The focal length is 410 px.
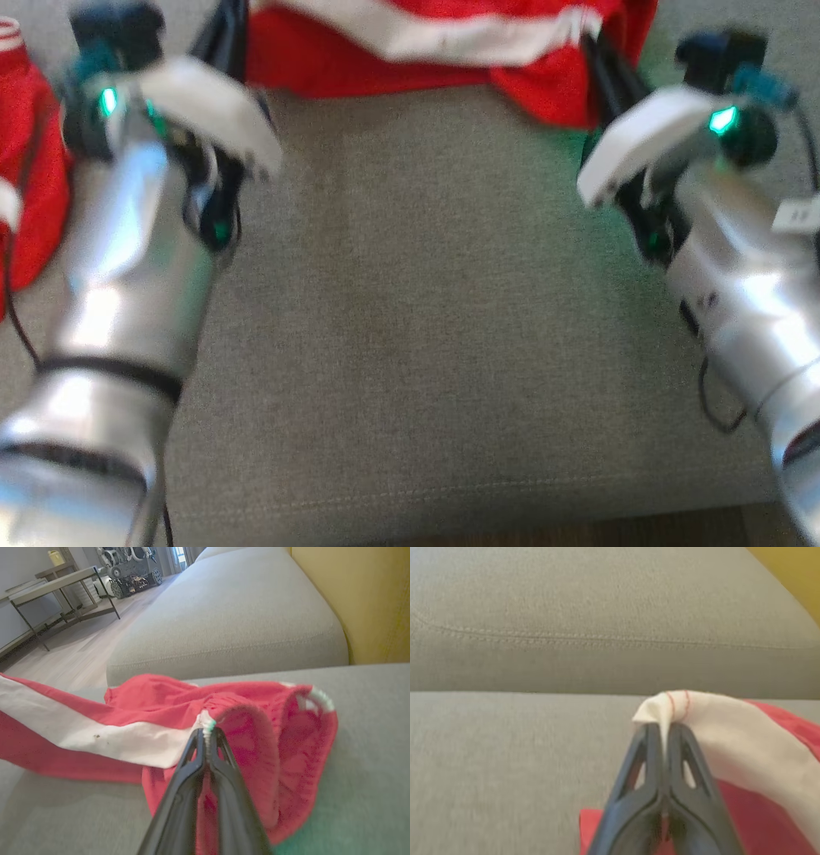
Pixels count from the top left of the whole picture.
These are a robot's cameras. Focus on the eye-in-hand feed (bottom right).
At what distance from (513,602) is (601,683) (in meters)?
0.12

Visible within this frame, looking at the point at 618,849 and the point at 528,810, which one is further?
the point at 528,810

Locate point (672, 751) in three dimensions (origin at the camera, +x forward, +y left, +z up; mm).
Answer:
(91, -13, -12)

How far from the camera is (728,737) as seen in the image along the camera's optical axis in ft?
0.39

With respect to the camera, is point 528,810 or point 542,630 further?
point 542,630

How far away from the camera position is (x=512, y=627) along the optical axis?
0.41m

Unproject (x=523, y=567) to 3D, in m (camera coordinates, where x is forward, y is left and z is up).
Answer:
(0.459, 0.099, 0.147)

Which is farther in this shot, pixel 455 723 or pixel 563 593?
pixel 563 593

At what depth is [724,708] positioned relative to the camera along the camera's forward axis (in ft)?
0.39

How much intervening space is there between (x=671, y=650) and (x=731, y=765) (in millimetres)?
342

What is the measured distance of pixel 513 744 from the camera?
9.79 inches

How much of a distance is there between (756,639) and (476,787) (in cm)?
38.7

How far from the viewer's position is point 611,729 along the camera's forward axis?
0.27m

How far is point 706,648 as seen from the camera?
0.47 m

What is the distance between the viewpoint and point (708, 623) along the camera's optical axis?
0.48 meters

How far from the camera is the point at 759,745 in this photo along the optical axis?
125 mm

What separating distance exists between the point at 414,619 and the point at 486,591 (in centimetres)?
7.2

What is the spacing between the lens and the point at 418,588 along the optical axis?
430mm

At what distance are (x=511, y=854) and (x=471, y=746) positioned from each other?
0.246 feet

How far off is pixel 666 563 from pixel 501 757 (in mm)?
389

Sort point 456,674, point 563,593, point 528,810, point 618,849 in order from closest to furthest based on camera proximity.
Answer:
point 618,849
point 528,810
point 456,674
point 563,593

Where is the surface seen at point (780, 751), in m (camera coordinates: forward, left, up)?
(0.129, -0.055, -0.017)

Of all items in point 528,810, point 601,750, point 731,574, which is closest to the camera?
point 528,810
